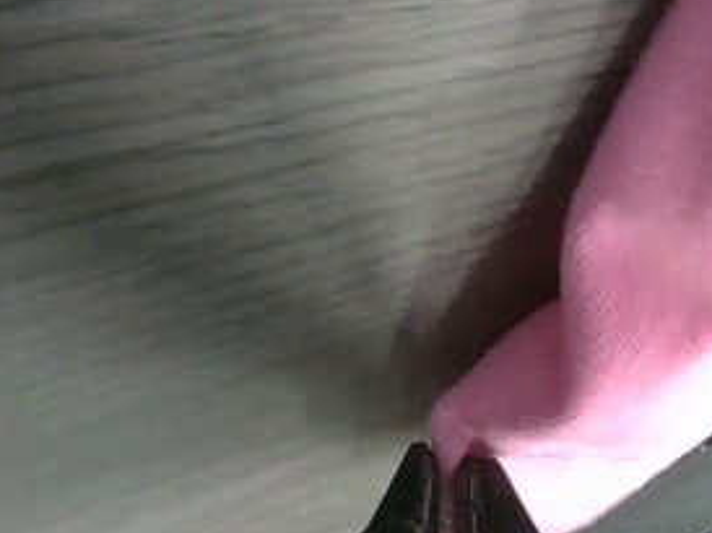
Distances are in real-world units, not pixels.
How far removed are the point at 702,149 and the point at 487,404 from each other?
49 mm

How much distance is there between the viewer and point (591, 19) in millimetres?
96

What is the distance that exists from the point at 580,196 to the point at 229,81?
5.0 centimetres

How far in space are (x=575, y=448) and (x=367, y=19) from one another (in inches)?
3.09

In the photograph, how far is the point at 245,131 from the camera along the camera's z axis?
0.290ft

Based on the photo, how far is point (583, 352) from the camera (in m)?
0.126

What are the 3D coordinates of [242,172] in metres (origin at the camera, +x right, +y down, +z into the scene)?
(-0.010, -0.008, 0.092)

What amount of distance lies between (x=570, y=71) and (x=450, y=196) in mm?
18

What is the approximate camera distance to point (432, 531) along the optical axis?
11.2cm

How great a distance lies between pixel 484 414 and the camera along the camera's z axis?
0.138m

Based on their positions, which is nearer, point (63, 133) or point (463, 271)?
point (63, 133)

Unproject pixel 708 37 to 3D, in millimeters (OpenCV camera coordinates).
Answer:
(35, -23, 99)

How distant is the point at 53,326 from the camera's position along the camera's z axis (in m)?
0.098

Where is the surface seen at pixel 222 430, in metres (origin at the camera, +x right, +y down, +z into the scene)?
(-0.017, 0.021, 0.130)

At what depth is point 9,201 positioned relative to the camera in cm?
8.3

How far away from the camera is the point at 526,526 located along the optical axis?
10.7 centimetres

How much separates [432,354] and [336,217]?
0.140 feet

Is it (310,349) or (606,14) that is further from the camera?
(310,349)

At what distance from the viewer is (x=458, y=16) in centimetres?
8.8

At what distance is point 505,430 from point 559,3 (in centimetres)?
6.4
